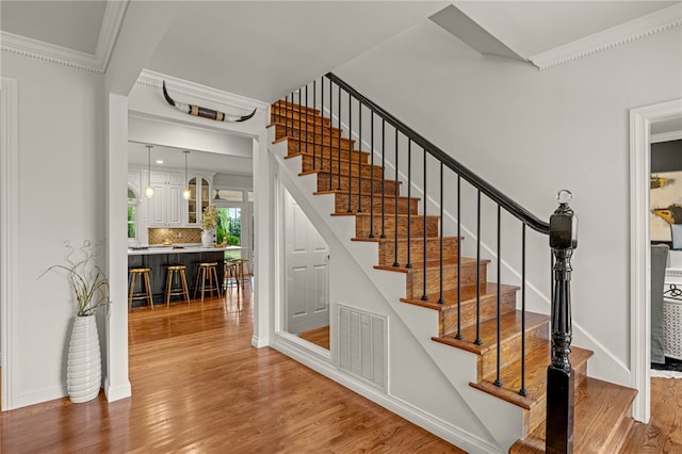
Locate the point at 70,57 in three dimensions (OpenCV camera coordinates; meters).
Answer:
(-2.09, -1.32, 2.84)

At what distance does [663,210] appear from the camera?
4.10 meters

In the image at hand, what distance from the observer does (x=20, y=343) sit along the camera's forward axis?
8.81 ft

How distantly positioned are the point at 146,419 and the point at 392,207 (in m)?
2.56

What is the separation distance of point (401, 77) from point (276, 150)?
1508mm

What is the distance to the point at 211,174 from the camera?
9.29 meters

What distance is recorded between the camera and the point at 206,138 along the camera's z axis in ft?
17.4

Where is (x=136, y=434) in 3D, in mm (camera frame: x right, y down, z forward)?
(-1309, 1329, 2350)

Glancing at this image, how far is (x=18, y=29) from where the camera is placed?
8.28 feet

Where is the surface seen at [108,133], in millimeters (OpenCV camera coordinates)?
(-1804, -722, 2838)

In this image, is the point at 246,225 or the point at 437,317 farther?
the point at 246,225

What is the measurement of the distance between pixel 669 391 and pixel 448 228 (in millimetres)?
2039

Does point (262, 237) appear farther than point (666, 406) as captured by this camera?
Yes

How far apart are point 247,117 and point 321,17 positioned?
1.67m

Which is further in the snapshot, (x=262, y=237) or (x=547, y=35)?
(x=262, y=237)

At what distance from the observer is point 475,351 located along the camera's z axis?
2055 mm

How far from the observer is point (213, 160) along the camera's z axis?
786 cm

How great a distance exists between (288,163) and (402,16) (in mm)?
1842

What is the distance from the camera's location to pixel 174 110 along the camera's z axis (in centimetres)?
324

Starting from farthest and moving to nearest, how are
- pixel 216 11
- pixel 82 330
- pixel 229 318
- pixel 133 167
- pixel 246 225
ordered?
pixel 246 225, pixel 133 167, pixel 229 318, pixel 82 330, pixel 216 11

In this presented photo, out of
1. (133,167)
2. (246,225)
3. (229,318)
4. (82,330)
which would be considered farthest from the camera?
(246,225)

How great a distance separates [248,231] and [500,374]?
8.82 meters

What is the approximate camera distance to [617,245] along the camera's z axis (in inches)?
95.7
